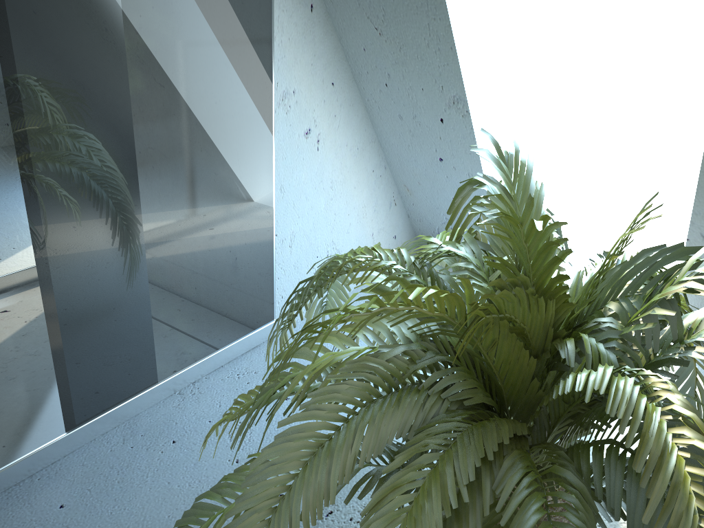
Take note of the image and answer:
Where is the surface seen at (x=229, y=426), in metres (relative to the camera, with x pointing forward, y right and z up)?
(1.65, -0.33, -0.44)

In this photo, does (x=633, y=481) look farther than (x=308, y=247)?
No

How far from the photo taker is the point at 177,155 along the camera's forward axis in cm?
156

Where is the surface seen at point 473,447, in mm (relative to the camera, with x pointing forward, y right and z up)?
(806, 160, -242)

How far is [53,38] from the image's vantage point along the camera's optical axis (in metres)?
1.23

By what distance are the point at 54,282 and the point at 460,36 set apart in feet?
4.09

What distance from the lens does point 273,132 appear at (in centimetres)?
183

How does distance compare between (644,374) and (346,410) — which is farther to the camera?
(346,410)

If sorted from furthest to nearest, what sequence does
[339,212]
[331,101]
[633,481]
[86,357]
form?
[339,212]
[331,101]
[86,357]
[633,481]

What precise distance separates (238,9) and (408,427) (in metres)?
1.21

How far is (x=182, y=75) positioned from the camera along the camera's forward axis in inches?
59.2

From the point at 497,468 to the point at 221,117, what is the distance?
1.19 m

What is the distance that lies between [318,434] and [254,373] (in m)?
1.09

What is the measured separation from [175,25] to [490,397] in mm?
1118

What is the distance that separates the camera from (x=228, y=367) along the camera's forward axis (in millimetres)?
1913

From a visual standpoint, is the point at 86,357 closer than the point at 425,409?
No

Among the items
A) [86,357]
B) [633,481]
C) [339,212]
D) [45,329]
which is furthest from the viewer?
[339,212]

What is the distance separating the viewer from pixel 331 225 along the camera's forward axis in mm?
2203

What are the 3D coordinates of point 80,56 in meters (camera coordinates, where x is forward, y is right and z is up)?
(1.28, -0.57, 0.44)

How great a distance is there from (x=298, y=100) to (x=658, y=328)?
1.31 meters

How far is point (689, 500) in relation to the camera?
1.95 ft

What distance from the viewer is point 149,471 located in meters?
1.49

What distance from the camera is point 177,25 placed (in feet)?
4.76
